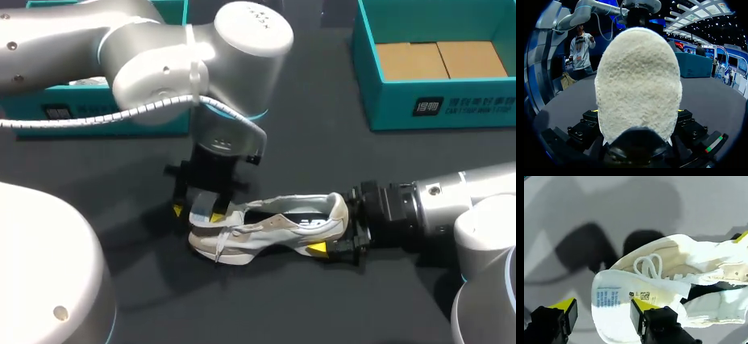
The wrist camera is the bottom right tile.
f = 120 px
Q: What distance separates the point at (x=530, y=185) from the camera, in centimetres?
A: 16.1 centimeters
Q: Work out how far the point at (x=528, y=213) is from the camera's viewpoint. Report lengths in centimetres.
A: 17.5 centimeters
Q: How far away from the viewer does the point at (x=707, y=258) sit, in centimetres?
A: 17.2 centimeters
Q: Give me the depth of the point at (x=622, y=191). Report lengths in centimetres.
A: 16.8 centimeters
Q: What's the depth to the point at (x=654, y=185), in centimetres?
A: 16.6 centimeters
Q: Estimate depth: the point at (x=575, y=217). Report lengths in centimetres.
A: 17.7 centimeters
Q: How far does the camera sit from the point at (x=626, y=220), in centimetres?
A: 17.7 centimeters
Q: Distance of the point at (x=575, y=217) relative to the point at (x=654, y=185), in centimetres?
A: 14.2 centimeters
